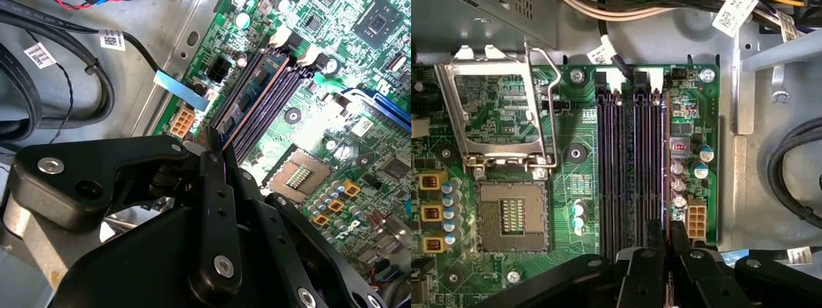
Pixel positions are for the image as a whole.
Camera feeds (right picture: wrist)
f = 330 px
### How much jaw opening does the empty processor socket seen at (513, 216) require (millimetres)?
40 mm

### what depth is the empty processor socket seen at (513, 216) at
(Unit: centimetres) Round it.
19 cm

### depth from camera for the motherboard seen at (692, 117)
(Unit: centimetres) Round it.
18 cm

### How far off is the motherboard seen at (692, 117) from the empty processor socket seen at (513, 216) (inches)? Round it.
5 in

